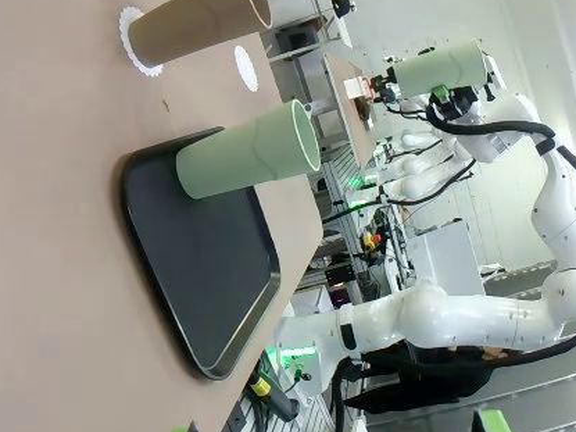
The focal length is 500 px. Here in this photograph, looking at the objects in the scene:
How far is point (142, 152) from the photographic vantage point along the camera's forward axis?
1.674 ft

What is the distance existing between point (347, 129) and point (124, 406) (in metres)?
2.066

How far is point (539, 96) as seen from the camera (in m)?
4.713

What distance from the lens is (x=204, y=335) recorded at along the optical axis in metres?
0.549

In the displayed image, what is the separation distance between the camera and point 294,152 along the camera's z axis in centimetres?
54.2

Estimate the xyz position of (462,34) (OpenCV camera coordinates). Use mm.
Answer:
(1852, -2015, 5027)

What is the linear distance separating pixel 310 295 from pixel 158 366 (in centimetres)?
207.4

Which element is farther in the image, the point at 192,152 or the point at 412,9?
the point at 412,9

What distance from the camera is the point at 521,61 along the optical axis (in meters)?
4.933

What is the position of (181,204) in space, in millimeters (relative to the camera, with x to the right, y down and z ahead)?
(-126, -14, 586)

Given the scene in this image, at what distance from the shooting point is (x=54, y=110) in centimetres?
41.3

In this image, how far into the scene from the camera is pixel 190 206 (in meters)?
0.607

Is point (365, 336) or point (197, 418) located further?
point (365, 336)

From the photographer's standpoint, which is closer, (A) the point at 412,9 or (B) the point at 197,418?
(B) the point at 197,418

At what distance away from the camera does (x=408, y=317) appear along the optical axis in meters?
0.976

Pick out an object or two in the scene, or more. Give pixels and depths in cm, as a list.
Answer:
- covered coaster (153,68): 60.6 cm

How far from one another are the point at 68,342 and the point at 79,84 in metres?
0.246

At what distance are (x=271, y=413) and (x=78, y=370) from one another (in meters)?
0.668
